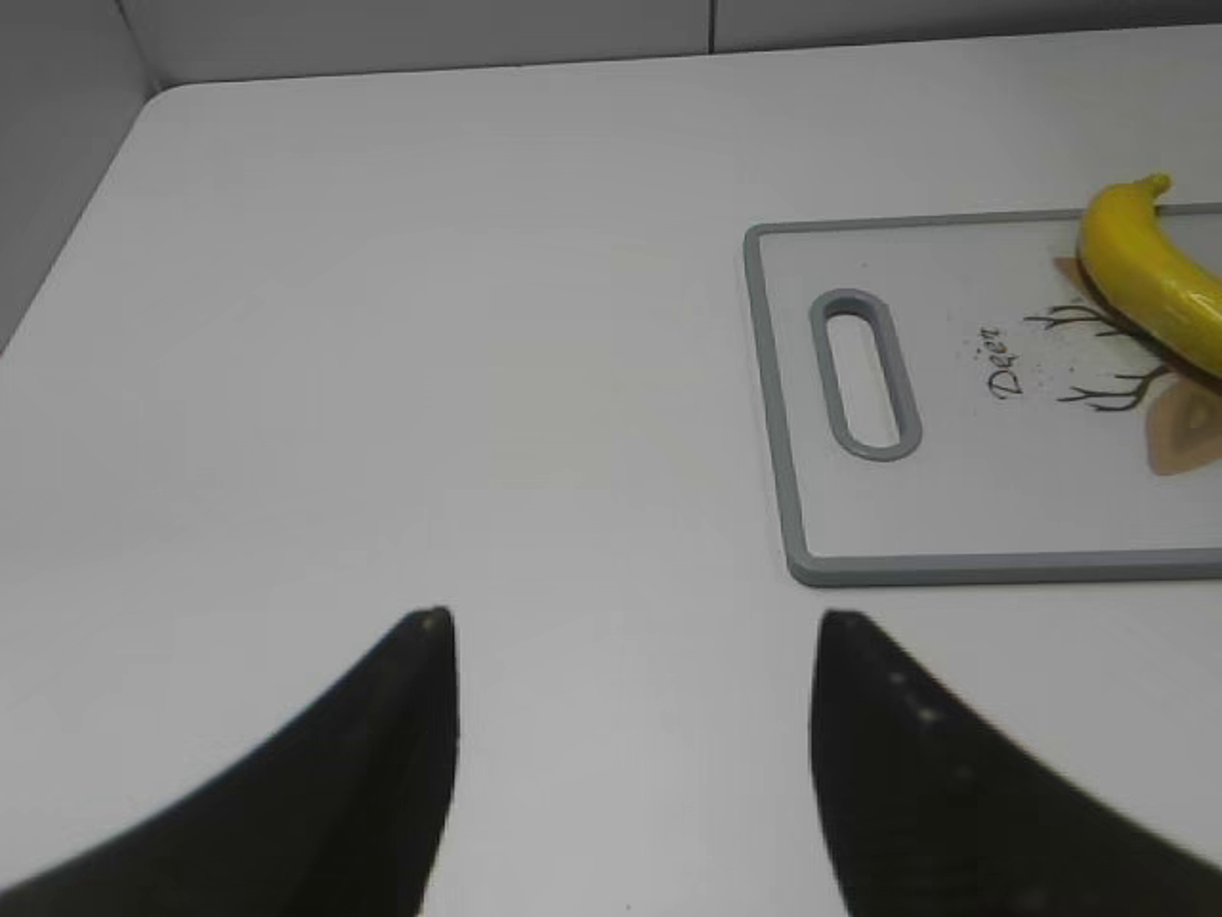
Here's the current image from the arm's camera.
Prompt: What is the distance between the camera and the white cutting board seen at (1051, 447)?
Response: Around 16.3 inches.

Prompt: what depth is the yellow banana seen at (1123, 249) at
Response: Around 17.8 inches.

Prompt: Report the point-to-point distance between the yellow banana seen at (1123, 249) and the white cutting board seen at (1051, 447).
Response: Around 4.5 inches.

